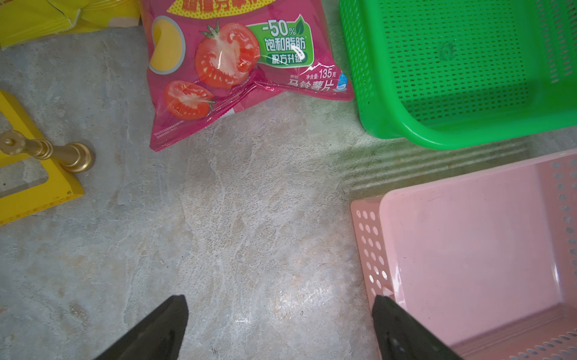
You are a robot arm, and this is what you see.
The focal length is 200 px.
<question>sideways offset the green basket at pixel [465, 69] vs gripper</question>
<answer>To be in line with the green basket at pixel [465, 69], the fingertips should slide 27.6 centimetres to the right.</answer>
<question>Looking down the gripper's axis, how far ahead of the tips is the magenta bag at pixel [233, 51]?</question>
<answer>The approach depth from the fingertips to the magenta bag at pixel [233, 51] is about 12.7 centimetres.</answer>
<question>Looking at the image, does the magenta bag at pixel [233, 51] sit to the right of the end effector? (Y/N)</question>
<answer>N.</answer>
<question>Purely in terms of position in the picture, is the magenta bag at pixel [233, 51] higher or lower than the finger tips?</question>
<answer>The magenta bag at pixel [233, 51] is higher in the picture.</answer>
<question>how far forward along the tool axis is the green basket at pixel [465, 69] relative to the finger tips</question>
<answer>Projected onto the approach axis, the distance from the fingertips to the green basket at pixel [465, 69] comes to 28.0 centimetres.</answer>
